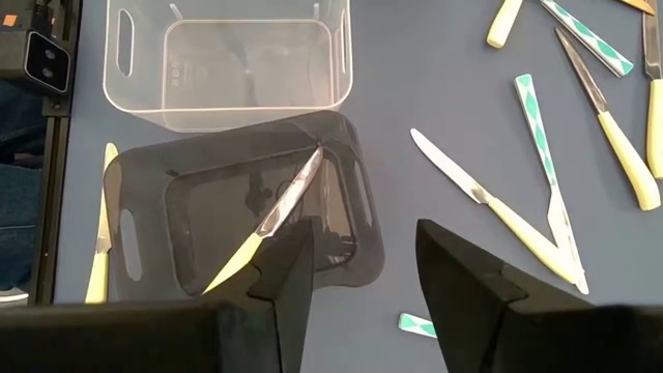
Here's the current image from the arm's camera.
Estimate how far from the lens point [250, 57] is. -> 36.0 cm
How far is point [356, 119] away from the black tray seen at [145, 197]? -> 22.5 cm
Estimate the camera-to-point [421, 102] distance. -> 36.2 cm
